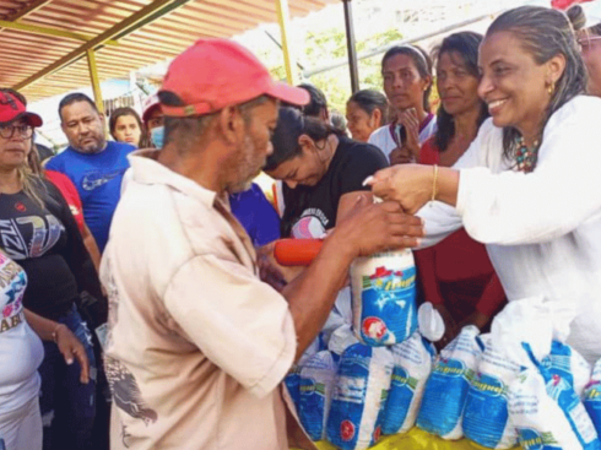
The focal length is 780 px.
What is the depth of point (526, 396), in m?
1.443
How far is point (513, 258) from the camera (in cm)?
170.1
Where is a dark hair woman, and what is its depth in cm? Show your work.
Pixel: (459, 253)
Edges: (454, 34), (456, 334)
Apparent size = √((456 - 454)² + (334 - 34)²) = 300 px
True size ≈ 93.3 cm
Distance = focal length · true size / apparent size = 780 · 93.3 / 300 = 242.6 cm
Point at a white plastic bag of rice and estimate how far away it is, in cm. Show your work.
Pixel: (504, 370)
Edges: (477, 443), (532, 298)
Apparent size = √((532 - 477)² + (443 - 298)²) = 155 px
True size ≈ 31.2 cm
Distance = focal length · true size / apparent size = 780 · 31.2 / 155 = 157.0 cm
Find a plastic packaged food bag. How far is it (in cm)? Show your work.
Pixel: (450, 386)
Edges: (434, 433), (470, 326)
Apparent size = √((470 - 434)² + (433 - 326)²) = 113 px
True size ≈ 24.4 cm
Distance = focal length · true size / apparent size = 780 · 24.4 / 113 = 168.4 cm
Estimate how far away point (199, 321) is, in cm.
129.7
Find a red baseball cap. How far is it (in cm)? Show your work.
Pixel: (221, 79)
Edges: (164, 76), (308, 93)
Apparent size = √((308 - 164)² + (93 - 76)²) = 145 px
True size ≈ 26.1 cm
Distance = focal length · true size / apparent size = 780 · 26.1 / 145 = 140.4 cm
